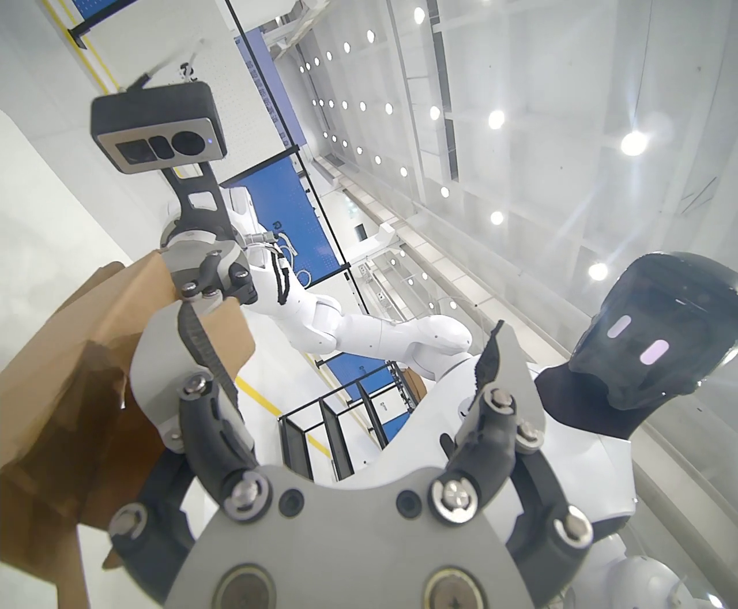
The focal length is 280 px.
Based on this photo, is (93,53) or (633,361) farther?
(93,53)

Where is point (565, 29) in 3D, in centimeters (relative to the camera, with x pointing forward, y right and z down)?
(252.9, 221.6, -292.0)

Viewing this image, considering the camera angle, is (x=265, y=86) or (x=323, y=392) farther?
(x=323, y=392)

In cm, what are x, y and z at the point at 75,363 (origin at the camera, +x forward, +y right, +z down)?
(8.0, -8.6, 1.7)

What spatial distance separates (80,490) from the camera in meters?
0.075

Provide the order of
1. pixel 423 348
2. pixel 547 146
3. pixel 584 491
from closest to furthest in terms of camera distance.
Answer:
pixel 584 491 → pixel 423 348 → pixel 547 146

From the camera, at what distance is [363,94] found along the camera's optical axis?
5.763m

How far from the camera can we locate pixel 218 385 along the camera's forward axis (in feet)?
0.268

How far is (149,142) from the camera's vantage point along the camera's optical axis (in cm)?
14.8

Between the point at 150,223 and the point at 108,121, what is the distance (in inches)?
87.63

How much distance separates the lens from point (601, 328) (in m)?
0.385

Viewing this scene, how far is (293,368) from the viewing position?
316.5 centimetres

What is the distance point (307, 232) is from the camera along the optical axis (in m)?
3.101

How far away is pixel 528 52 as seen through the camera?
2940mm

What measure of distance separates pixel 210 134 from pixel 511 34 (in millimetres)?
4657

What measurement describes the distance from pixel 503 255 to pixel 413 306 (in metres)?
2.065

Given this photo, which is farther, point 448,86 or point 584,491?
point 448,86

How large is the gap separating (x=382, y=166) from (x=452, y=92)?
2673mm

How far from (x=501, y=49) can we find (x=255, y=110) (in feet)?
10.395

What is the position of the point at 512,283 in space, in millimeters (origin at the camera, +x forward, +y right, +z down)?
(4939, 2898, -476)

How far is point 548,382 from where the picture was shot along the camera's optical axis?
0.421 metres

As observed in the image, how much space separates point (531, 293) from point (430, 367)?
16.468ft

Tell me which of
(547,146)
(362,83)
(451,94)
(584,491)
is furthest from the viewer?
(362,83)
